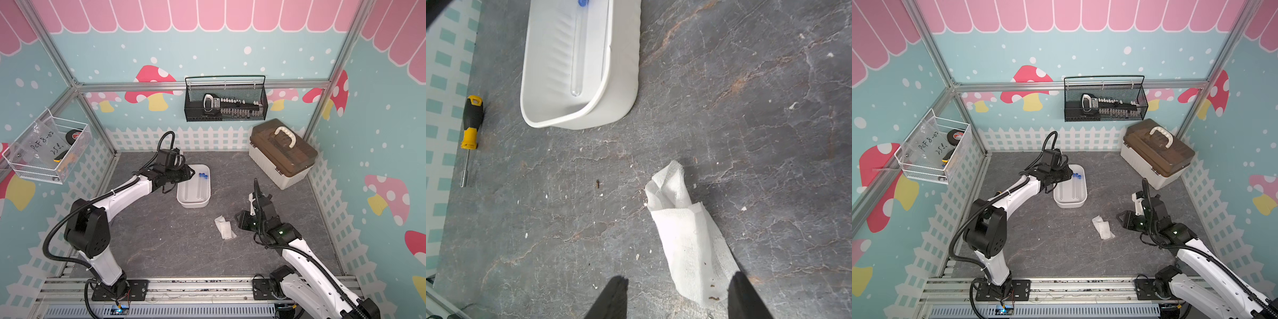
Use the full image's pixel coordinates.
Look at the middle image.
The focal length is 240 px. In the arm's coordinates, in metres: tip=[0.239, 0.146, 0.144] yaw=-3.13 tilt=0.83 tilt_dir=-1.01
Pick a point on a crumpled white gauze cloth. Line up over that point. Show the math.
Crumpled white gauze cloth: pixel (685, 232)
Where the gripper would land: (753, 252)
Offset right in the image ≈ -0.048 m
Offset up in the image ≈ 0.016 m
Image right, in the arm's axes = (cos(yaw), sin(yaw)) = (cos(-3.13), sin(-3.13)) = (-1.000, -0.012)
Image up, in the arm's axes = (-sin(yaw), cos(yaw)) = (0.012, -1.000)
Move = offset right × image right + offset up × image up = -0.048 × (-1.000, -0.012) + 0.016 × (0.012, -1.000) = (0.048, -0.015) m
Goal = tip + move = (0.239, 0.146) + (0.048, -0.015) = (0.287, 0.131) m
Distance to move = √(0.048² + (-0.015)²) = 0.050 m
Lined up already (within 0.02 m)? 0.050 ≥ 0.02, so no
